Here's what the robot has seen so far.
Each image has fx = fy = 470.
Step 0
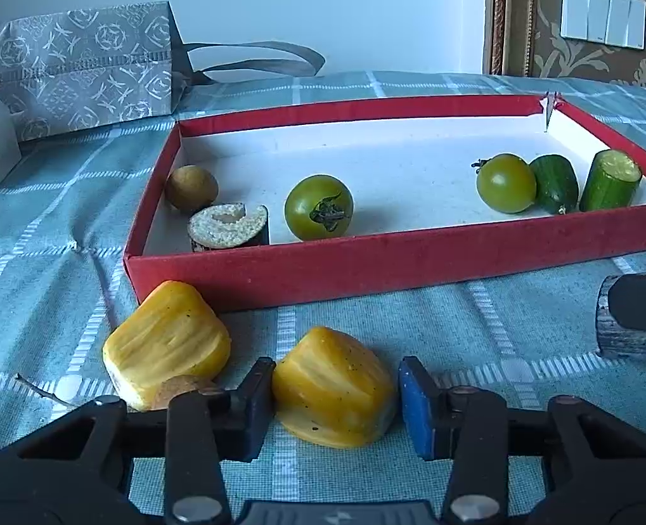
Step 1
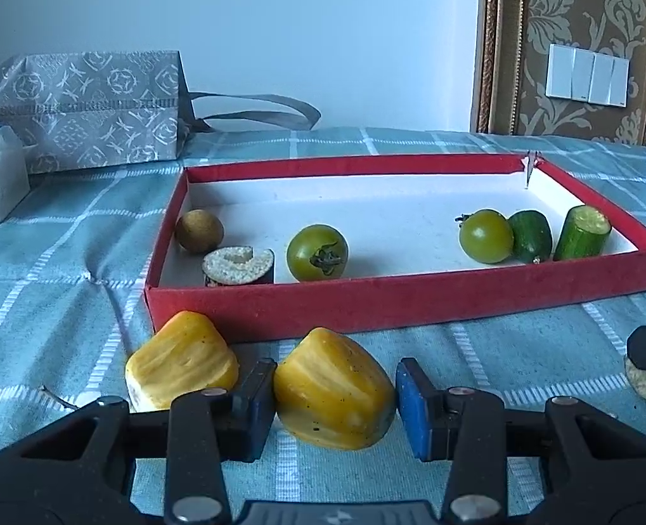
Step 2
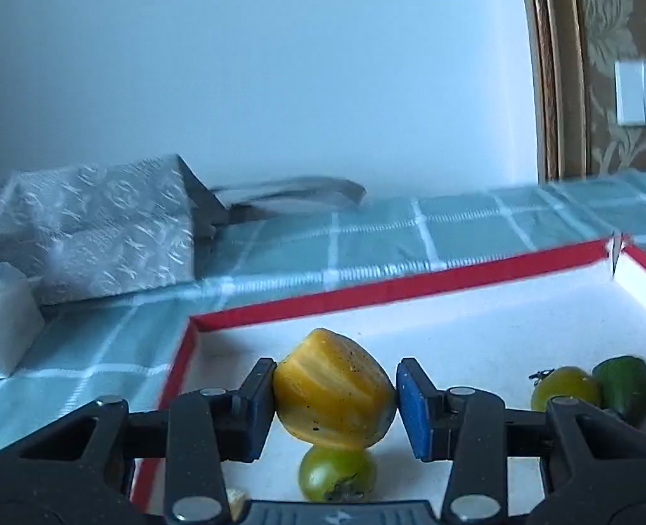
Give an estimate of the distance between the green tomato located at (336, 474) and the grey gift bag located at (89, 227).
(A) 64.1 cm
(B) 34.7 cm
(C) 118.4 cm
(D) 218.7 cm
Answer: (B)
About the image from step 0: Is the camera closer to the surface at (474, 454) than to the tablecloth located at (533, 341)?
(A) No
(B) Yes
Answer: (B)
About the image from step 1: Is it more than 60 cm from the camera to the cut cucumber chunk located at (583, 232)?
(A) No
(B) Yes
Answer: (A)
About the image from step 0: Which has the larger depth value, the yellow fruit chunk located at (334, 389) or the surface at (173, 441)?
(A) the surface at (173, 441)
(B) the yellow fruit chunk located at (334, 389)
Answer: (B)
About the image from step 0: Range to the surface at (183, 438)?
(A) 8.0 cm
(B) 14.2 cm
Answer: (A)
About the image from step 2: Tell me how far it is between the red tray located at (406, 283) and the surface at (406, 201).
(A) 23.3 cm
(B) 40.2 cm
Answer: (A)
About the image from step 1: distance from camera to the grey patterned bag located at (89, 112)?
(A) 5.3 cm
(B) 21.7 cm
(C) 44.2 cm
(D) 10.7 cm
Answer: (C)
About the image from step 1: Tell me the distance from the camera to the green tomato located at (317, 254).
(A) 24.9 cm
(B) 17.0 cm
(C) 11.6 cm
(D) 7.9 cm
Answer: (A)
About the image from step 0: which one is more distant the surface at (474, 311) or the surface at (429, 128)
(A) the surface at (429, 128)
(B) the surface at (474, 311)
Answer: (A)
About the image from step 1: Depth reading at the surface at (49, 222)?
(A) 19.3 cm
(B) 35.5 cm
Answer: (B)
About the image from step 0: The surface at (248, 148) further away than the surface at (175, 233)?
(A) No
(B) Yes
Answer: (B)
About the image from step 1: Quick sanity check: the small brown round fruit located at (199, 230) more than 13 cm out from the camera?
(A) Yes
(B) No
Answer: (A)
